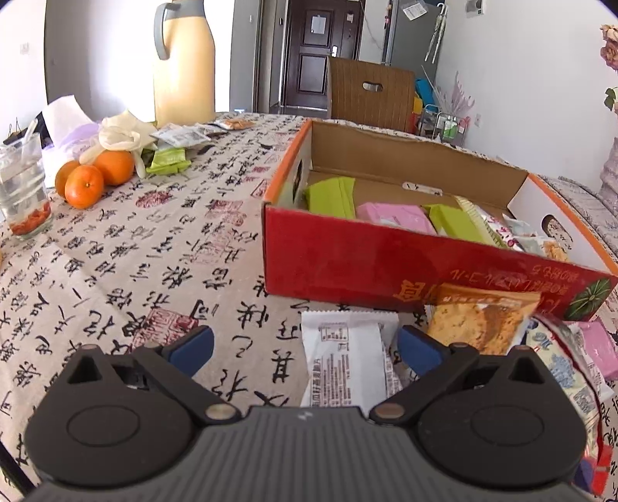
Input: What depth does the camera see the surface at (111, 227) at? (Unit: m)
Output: 0.243
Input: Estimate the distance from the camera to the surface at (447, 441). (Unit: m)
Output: 0.045
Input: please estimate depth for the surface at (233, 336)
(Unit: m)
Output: 0.169
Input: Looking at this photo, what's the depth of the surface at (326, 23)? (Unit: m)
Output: 3.376
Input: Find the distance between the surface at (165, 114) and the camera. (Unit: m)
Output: 0.494
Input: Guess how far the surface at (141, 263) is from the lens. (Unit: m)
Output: 0.209
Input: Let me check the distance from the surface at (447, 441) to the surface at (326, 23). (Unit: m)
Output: 4.958
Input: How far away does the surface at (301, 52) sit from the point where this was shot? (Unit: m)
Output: 3.726
